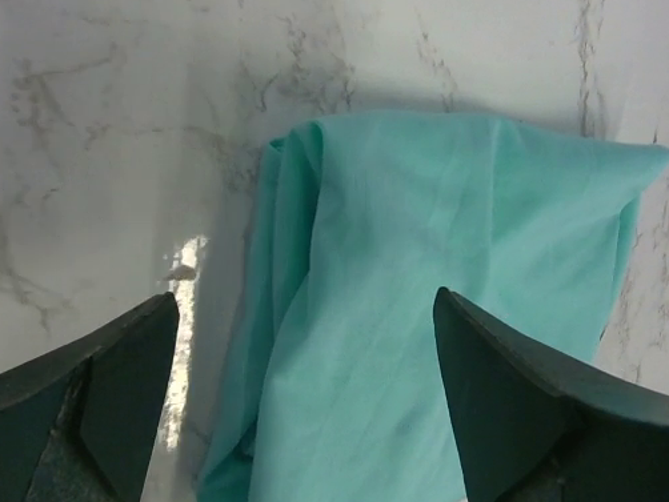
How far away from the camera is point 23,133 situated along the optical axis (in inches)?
5.66

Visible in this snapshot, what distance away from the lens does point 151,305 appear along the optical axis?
4.88 inches

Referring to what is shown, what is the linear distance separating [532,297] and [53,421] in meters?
0.242

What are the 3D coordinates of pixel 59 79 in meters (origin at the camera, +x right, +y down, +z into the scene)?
(-0.080, -0.050, 0.145)

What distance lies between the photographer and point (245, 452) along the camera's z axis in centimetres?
20.6

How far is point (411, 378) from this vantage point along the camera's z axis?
204 mm

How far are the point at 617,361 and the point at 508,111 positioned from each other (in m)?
0.239

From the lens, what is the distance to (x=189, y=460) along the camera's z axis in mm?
209

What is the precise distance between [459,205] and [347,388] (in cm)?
8.1

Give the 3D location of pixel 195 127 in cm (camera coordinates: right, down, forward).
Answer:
(-4.7, -4.1, 17.1)

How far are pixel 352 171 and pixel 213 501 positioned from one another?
0.143 meters

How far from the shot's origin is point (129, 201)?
166 millimetres

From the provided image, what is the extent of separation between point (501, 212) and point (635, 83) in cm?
14.6

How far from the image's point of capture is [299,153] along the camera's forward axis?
16.7 cm

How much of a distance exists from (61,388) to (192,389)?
0.127 meters

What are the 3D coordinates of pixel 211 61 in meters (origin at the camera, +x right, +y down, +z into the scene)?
(-0.041, -0.062, 0.168)

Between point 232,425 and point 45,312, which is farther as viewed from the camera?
point 232,425

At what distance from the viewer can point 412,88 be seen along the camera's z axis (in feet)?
0.711

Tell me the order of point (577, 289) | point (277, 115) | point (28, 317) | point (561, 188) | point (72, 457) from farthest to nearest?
point (577, 289) → point (561, 188) → point (277, 115) → point (28, 317) → point (72, 457)

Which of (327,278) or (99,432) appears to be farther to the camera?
(327,278)

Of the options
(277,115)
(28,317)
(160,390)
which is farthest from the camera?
(277,115)

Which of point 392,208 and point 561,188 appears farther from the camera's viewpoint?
point 561,188

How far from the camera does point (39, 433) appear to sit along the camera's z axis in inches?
2.79
